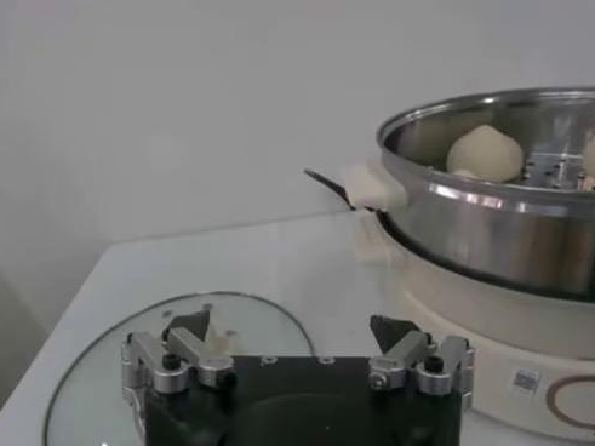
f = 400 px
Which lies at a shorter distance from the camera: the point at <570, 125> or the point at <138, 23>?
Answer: the point at <570, 125>
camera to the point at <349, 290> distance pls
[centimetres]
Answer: 53.2 centimetres
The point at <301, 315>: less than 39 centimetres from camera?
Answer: no
